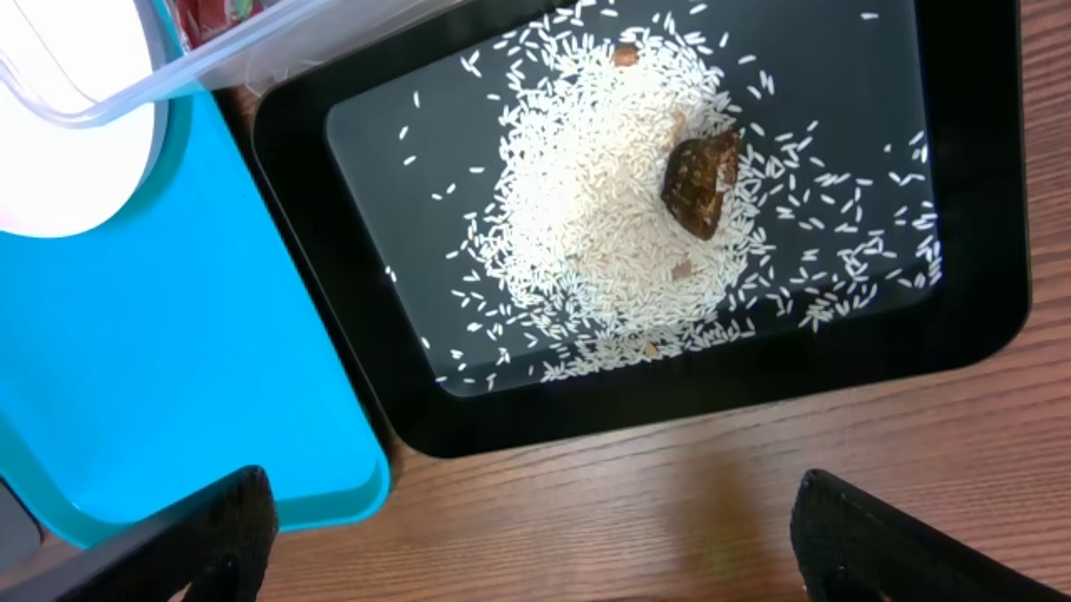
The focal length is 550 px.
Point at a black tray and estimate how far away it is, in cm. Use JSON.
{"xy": [969, 199], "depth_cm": 21.4}
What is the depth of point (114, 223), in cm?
30.2
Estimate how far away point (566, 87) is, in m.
0.230
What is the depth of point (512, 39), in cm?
22.6
